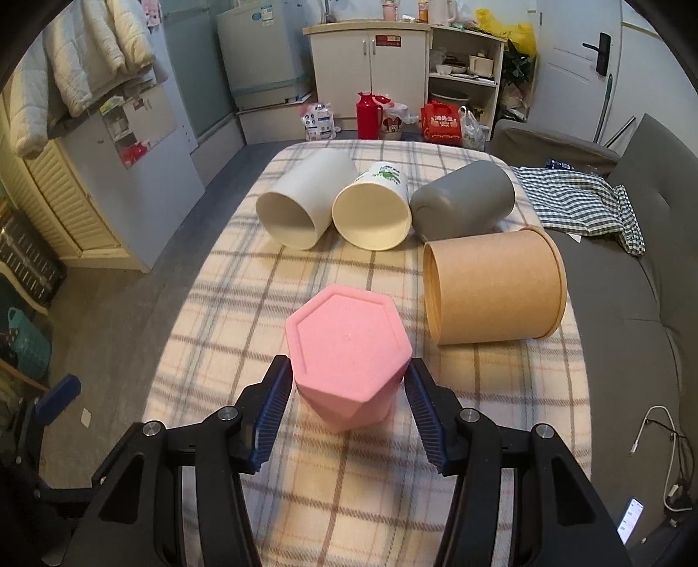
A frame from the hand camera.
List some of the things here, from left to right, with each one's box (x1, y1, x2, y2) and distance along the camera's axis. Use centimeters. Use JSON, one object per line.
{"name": "checkered cloth", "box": [144, 141, 591, 567], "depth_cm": 14.0}
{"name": "white paper cup", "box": [256, 148, 358, 249], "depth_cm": 26.6}
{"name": "white paper cup", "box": [332, 161, 411, 251], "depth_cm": 23.5}
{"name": "red thermos", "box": [356, 92, 382, 140], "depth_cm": 120.8}
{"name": "gray cup", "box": [410, 161, 515, 242], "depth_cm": 20.7}
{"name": "red bag", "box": [421, 102, 462, 146], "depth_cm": 129.8}
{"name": "brown paper cup", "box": [424, 226, 567, 345], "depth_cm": 14.2}

